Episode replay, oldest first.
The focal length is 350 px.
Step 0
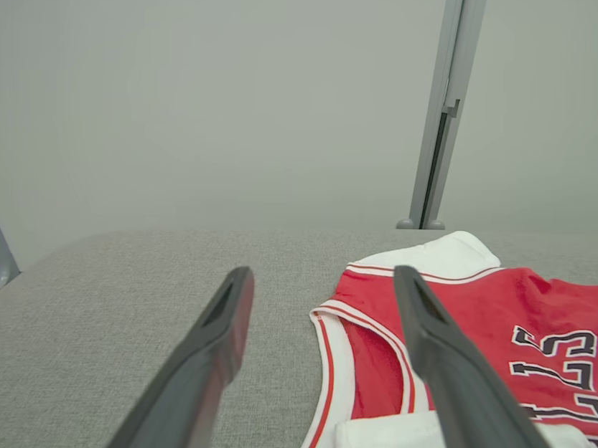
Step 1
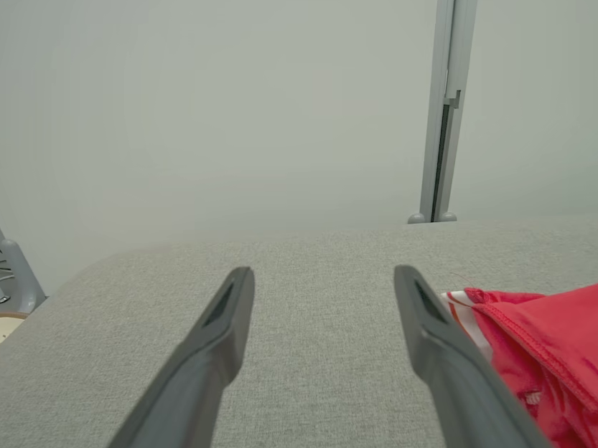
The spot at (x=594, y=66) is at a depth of 65.8 cm.
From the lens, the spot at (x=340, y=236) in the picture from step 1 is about 45.5 cm away.
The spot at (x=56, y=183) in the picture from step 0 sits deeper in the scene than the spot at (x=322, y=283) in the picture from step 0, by 46.1 cm.
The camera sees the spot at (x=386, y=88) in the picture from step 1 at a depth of 70.7 cm.
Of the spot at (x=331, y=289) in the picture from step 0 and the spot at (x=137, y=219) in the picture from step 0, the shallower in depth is the spot at (x=331, y=289) in the picture from step 0.
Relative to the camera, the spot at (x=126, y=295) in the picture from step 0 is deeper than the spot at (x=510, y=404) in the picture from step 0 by 28.3 cm.
